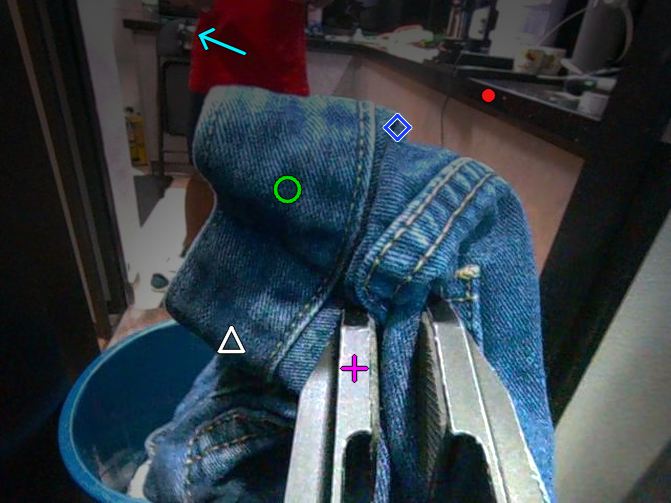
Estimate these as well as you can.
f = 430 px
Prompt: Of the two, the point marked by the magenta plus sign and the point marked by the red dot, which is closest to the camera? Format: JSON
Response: {"value": "point marked by the magenta plus sign"}

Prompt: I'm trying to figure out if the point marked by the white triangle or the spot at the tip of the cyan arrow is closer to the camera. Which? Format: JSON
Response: {"value": "point marked by the white triangle"}

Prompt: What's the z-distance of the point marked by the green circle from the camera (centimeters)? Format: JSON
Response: {"value_cm": 9.4}

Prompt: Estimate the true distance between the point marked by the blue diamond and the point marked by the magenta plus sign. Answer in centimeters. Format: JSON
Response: {"value_cm": 5.9}

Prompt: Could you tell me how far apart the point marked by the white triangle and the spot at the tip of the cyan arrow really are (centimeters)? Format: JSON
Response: {"value_cm": 133.9}

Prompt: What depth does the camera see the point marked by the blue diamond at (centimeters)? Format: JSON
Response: {"value_cm": 10.4}

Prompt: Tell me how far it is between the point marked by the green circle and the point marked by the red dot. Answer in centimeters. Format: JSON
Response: {"value_cm": 104.8}

